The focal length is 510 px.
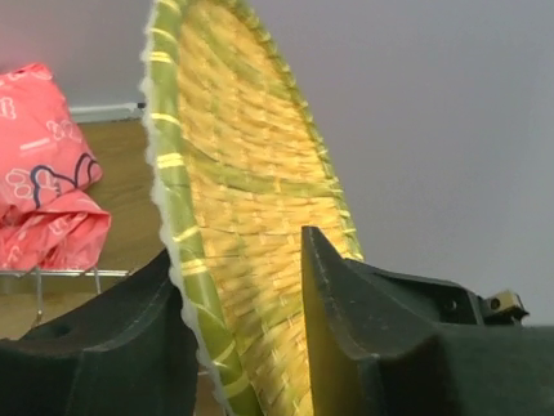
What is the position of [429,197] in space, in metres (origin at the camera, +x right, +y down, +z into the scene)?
(0.205, -0.014, 0.677)

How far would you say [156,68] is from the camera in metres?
0.120

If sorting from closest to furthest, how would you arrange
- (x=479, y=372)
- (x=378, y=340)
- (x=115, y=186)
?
1. (x=479, y=372)
2. (x=378, y=340)
3. (x=115, y=186)

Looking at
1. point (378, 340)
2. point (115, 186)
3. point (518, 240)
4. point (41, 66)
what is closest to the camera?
point (378, 340)

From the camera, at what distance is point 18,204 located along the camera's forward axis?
602 mm

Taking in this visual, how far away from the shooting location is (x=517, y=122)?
58.8 cm

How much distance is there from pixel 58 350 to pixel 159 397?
0.121ft

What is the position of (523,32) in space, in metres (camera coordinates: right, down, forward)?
(0.281, -0.200, 0.560)

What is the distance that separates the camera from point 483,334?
0.034 meters

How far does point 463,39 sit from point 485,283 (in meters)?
0.313

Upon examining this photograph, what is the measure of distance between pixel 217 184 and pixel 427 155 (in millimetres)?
567

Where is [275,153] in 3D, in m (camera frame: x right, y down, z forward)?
(-0.001, -0.021, 0.198)

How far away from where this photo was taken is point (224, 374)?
0.322ft

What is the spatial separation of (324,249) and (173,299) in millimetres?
40

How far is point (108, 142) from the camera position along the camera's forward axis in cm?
84.0

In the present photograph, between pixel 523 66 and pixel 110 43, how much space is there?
1.876 ft

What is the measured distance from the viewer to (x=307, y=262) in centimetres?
12.4

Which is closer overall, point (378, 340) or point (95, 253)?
point (378, 340)

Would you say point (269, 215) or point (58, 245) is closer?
point (269, 215)

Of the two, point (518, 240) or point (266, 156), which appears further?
point (518, 240)

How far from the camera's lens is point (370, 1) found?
66.2 centimetres

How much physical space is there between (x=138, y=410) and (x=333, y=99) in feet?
2.248

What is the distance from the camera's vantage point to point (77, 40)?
0.704m
